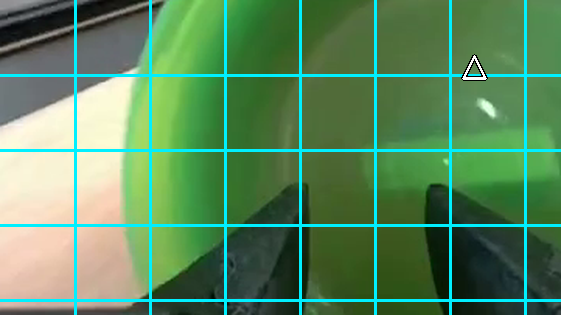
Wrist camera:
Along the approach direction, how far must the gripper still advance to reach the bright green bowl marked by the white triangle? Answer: about 2.3 cm
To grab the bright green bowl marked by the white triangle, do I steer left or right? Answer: right
